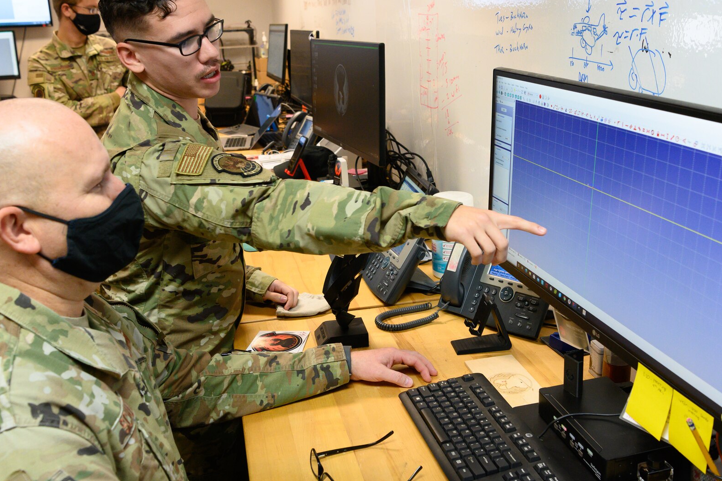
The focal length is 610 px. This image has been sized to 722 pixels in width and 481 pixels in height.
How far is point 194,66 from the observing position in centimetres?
134

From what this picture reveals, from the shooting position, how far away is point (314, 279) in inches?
69.7

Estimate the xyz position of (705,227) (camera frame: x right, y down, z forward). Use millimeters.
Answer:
(395, -16, 703)

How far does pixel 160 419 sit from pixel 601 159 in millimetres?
764

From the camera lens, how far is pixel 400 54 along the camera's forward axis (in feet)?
7.87

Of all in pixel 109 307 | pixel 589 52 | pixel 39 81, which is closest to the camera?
pixel 109 307

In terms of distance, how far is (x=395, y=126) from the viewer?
2558 mm

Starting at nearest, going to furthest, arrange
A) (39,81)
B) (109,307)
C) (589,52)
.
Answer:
(109,307)
(589,52)
(39,81)

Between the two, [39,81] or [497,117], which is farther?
[39,81]

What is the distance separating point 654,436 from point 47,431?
2.55 feet

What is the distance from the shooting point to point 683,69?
3.33 feet

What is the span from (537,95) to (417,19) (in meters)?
1.29

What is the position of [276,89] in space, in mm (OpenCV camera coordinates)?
(-633, -1128, 4505)

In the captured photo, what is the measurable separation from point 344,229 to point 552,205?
0.35 metres

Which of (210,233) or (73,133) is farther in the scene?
(210,233)

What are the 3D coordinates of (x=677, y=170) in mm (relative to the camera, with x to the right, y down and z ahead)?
(379, -84, 732)

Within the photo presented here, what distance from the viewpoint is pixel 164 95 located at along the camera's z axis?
136 centimetres

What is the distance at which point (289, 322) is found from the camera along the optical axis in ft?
5.00

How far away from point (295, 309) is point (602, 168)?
90 centimetres

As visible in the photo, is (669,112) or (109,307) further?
(109,307)

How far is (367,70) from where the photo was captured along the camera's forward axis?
1.92m

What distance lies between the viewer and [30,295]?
827 mm

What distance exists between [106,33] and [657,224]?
17.6ft
